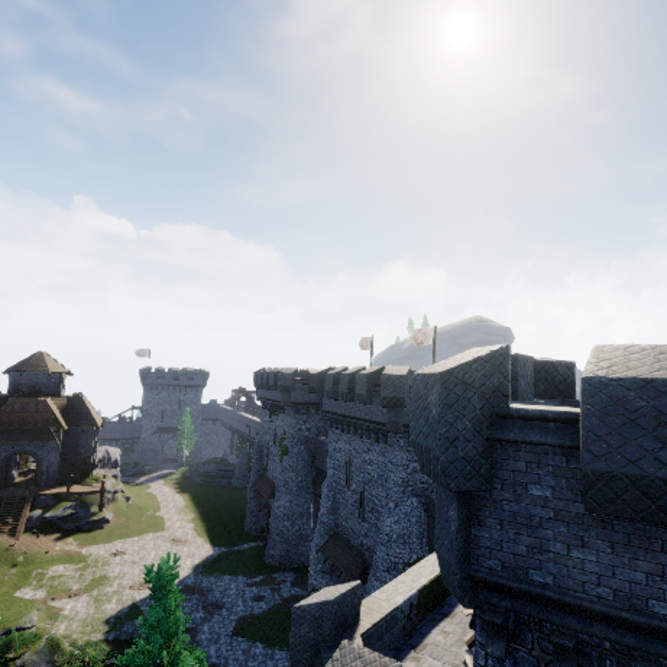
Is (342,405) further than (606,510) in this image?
Yes

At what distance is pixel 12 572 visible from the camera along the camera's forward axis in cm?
3781

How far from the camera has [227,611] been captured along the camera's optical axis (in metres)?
33.2

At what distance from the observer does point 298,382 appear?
43.5 metres

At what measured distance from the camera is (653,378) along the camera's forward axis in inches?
214

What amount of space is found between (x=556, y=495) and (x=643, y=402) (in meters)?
1.86

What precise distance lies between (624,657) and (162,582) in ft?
36.7

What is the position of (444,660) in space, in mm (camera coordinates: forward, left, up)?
(11949, -2967, -8639)

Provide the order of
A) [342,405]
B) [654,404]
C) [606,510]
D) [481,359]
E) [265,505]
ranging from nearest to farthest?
[654,404], [606,510], [481,359], [342,405], [265,505]

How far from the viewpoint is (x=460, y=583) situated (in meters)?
7.01

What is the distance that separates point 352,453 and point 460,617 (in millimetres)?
16027

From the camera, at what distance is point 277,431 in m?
46.0

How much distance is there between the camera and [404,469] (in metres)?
25.2

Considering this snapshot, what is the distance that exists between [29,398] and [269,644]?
36.1 m

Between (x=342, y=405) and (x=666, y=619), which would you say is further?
(x=342, y=405)

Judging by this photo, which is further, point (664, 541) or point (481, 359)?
point (481, 359)

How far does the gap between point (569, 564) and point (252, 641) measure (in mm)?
29492

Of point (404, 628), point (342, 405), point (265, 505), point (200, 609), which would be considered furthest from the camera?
point (265, 505)

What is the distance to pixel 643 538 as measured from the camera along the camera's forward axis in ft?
18.8

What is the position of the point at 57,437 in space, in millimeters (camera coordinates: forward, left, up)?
(50076, 28517, -11041)

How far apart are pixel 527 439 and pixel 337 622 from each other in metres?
7.61

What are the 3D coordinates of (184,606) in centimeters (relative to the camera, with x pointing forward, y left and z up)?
(3338, 1040, -1948)

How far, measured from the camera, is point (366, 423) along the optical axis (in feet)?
90.4
